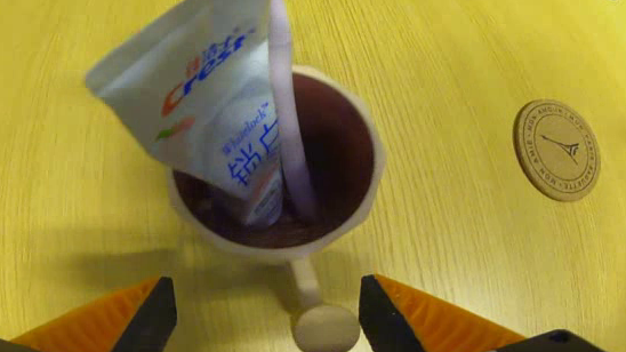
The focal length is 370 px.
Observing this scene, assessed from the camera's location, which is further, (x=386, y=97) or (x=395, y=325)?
(x=386, y=97)

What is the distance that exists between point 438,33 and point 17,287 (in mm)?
387

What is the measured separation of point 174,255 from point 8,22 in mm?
316

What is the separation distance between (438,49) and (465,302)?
21.6 centimetres

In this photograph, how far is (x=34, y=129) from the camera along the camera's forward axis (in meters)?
0.211

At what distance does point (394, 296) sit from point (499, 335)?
1.80 inches

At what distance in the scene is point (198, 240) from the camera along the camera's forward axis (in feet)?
0.670

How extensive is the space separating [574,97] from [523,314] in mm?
227

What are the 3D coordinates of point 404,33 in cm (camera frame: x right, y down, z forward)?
(7.9, -12.9, 27.3)

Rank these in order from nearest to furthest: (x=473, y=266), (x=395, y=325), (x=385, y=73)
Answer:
(x=395, y=325) → (x=473, y=266) → (x=385, y=73)

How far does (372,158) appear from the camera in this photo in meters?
0.129

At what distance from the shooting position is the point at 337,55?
0.258 meters

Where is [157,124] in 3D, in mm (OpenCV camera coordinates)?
(-35, -13, 76)

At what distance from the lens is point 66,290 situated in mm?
179

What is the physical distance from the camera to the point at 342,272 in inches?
8.16

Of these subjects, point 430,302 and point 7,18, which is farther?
point 7,18

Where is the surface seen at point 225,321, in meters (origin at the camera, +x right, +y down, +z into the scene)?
(-0.046, 0.095, 0.189)

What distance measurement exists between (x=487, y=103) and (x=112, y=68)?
27.0 centimetres

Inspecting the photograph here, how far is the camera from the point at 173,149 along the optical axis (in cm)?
8.4

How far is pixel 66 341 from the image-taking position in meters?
0.082

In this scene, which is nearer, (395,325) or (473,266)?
(395,325)

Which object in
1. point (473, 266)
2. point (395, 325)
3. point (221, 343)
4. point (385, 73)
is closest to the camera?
point (395, 325)

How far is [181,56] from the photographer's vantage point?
0.072 m
